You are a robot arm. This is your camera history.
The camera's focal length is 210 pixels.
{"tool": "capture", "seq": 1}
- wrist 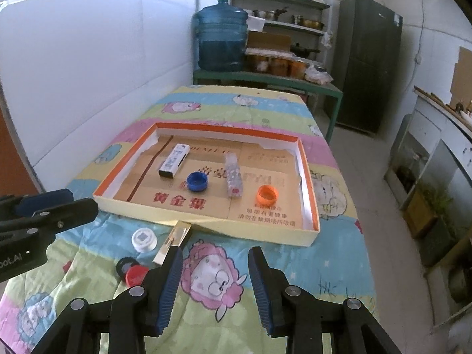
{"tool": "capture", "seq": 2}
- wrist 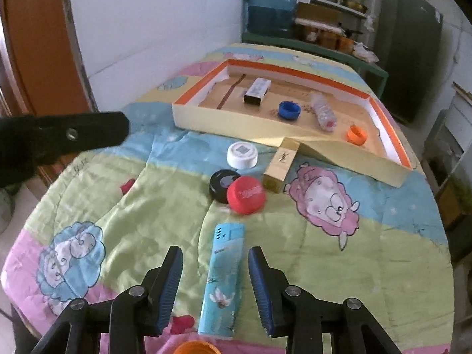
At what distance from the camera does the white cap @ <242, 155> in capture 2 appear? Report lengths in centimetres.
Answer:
Its depth is about 18.9 cm.
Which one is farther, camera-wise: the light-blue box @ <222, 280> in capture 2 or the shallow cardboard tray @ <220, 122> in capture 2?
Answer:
The shallow cardboard tray, it's more distant.
